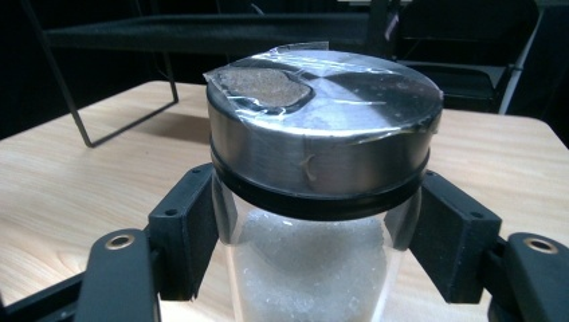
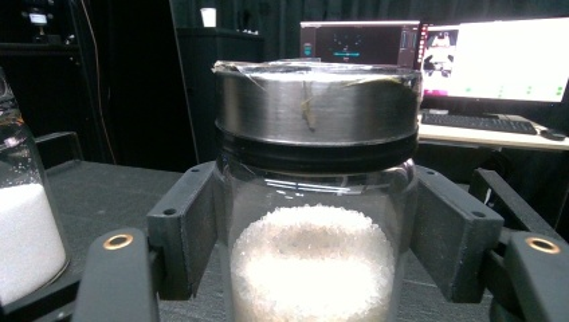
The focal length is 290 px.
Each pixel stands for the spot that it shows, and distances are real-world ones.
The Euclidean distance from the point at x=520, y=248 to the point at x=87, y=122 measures 1504 millimetres.
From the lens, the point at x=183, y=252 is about 71 millimetres away.
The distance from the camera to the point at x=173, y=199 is 76 millimetres.
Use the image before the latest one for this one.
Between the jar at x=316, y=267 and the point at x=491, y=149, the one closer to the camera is the jar at x=316, y=267.
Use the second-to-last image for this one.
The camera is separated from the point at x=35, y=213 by 358 millimetres.
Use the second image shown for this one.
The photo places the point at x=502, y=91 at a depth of 1510 millimetres.
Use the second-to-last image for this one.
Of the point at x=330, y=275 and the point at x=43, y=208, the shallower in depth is the point at x=330, y=275.
